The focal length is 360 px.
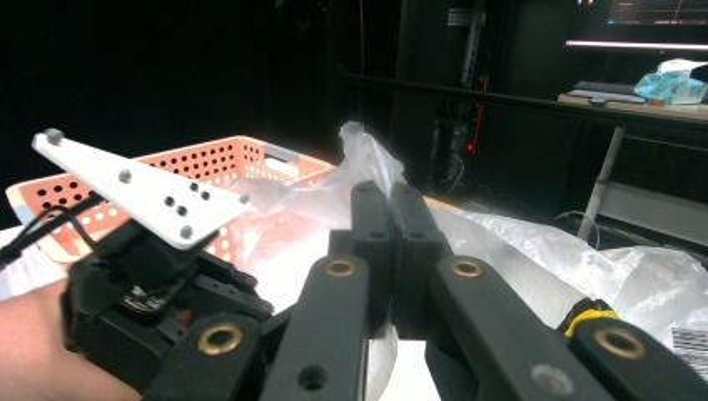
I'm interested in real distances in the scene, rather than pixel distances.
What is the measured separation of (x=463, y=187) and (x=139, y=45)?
63.81 inches

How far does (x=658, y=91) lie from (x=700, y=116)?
20.1 centimetres

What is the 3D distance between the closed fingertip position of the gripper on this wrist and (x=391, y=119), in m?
1.45

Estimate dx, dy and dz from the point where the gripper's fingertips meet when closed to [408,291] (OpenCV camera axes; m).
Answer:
(0.003, 0.014, -0.032)

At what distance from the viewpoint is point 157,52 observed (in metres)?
1.10

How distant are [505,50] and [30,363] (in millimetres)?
2133

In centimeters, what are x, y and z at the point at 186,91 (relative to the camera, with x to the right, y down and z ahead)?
(-55.1, -36.0, 119.2)

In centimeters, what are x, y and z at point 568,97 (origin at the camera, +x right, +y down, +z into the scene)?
(65.4, -31.2, 109.6)

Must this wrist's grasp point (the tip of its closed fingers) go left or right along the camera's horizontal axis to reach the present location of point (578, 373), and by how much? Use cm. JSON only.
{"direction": "right", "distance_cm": 2.1}

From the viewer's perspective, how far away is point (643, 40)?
1.21 metres

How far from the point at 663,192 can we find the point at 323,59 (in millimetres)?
1407

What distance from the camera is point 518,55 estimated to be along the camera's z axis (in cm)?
184.5

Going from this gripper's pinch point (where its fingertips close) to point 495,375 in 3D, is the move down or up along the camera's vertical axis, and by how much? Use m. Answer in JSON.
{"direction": "down", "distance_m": 0.017}

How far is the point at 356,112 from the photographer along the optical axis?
1627 millimetres

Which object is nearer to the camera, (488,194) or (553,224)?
(553,224)

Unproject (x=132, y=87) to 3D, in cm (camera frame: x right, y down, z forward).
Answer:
(-65.5, -33.5, 107.2)

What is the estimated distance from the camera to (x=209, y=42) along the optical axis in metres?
1.21

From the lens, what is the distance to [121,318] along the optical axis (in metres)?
0.16

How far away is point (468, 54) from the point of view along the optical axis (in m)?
1.96

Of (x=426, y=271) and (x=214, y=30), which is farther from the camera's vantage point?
(x=214, y=30)

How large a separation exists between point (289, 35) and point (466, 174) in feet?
3.88

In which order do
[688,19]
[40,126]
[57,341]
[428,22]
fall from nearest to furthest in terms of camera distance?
[57,341] < [40,126] < [688,19] < [428,22]

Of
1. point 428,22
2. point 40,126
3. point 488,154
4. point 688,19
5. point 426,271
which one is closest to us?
point 426,271

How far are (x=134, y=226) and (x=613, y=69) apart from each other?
196.1 cm

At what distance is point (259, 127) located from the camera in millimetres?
1452

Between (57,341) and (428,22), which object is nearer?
(57,341)

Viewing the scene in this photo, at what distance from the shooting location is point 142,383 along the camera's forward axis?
0.504 feet
